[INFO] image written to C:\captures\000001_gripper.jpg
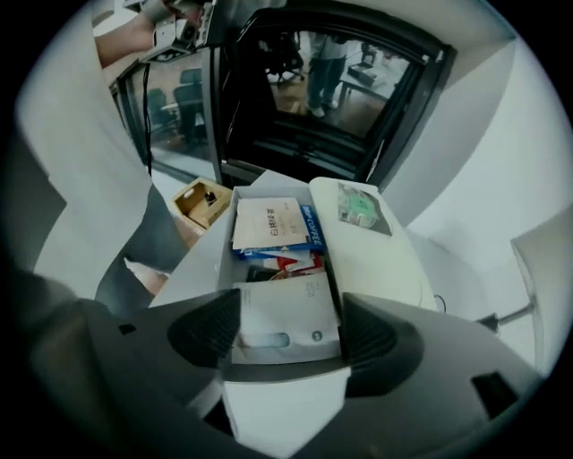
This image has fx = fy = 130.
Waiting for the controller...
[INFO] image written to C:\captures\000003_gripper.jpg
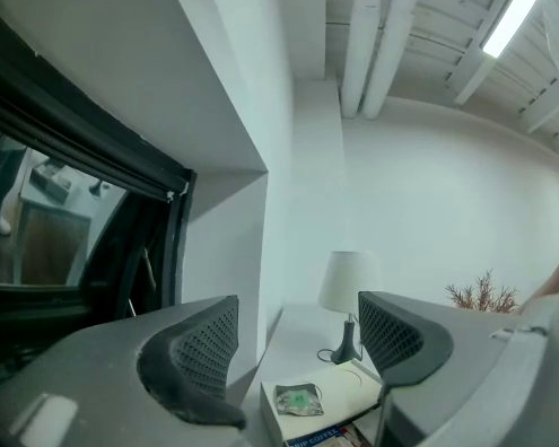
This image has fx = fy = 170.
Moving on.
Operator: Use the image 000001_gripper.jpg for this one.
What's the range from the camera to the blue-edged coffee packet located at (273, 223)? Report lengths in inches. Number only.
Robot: 7.0
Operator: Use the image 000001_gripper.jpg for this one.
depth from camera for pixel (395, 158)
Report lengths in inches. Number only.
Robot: 16.0
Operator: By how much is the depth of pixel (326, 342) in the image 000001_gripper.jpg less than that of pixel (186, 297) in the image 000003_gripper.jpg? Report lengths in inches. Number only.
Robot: 15.9
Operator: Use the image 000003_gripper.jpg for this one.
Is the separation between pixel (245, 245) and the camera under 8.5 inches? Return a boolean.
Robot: False
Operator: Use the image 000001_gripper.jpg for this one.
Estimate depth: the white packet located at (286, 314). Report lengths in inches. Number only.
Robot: 5.3
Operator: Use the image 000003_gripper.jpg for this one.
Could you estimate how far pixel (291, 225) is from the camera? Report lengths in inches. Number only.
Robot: 43.6
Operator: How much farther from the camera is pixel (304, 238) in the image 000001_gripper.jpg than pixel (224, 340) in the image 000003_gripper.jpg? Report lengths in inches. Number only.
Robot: 3.6
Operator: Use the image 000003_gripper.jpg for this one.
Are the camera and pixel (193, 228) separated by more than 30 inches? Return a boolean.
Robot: False
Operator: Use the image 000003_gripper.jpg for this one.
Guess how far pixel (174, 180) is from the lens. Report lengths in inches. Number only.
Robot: 17.9
